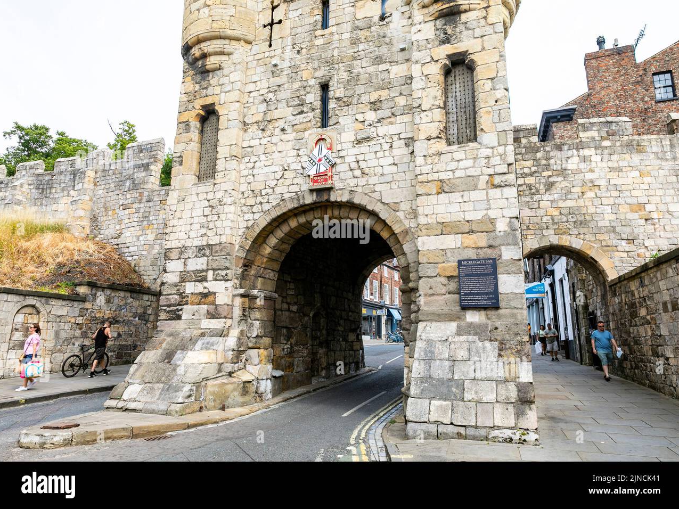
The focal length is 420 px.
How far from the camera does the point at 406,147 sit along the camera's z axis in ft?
27.2

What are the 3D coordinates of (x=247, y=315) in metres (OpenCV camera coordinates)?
(-1.97, 1.31, 9.05)

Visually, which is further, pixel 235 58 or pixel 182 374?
pixel 235 58

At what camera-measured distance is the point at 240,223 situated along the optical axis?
935 cm

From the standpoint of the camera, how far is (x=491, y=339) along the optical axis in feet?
21.5

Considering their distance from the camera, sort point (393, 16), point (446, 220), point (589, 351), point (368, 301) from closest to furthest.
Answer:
1. point (446, 220)
2. point (393, 16)
3. point (589, 351)
4. point (368, 301)

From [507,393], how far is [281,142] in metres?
6.74

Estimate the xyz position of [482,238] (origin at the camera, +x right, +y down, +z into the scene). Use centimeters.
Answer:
(239, -27, 707)

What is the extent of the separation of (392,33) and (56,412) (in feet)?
32.2

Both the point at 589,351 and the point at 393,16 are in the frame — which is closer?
the point at 393,16

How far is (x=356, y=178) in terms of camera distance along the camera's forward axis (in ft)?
28.1

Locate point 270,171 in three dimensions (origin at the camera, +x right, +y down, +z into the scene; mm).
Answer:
(-1522, -1847, 9372)

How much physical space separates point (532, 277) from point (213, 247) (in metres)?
27.7

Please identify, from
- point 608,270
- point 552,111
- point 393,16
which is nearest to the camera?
point 393,16

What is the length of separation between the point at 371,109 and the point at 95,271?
11.9 m

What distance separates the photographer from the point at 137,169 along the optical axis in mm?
18121

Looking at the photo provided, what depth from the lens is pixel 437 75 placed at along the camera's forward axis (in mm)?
7912

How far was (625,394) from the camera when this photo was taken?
347 inches

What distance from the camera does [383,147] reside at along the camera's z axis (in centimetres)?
848

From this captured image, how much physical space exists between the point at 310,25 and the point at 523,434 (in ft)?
30.5

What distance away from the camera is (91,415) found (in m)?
6.86

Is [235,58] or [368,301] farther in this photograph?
[368,301]

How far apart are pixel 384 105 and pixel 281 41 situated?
10.9 ft
